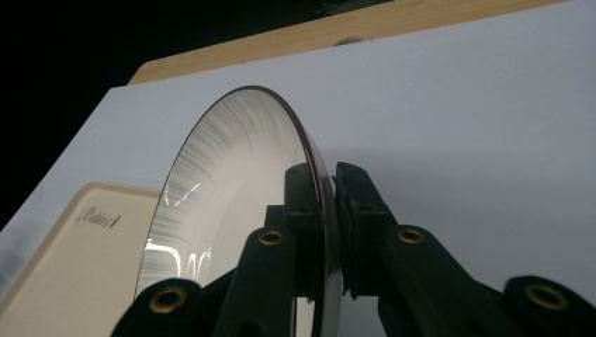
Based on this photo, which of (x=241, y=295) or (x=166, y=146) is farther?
(x=166, y=146)

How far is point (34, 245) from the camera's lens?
0.464m

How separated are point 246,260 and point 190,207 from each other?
0.529ft

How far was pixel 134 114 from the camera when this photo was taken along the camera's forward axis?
0.548 meters

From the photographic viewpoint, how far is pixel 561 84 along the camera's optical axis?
0.743ft

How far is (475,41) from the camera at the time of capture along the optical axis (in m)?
0.283

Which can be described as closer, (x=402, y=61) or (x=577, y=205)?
(x=577, y=205)

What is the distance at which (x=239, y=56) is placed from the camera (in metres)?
0.511

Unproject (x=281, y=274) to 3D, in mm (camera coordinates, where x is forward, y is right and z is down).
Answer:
(59, -3, 21)

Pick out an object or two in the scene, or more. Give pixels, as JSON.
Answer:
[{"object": "plate", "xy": [232, 211]}]

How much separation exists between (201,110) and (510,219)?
39.1cm

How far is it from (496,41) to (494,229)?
179 mm

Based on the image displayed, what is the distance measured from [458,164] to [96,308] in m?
0.384

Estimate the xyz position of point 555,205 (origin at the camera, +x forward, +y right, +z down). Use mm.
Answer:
(189, 161, 23)

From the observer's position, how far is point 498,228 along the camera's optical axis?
0.645ft

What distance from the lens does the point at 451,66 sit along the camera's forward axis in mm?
280

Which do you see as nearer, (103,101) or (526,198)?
(526,198)

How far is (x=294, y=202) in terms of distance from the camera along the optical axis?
8.2 centimetres
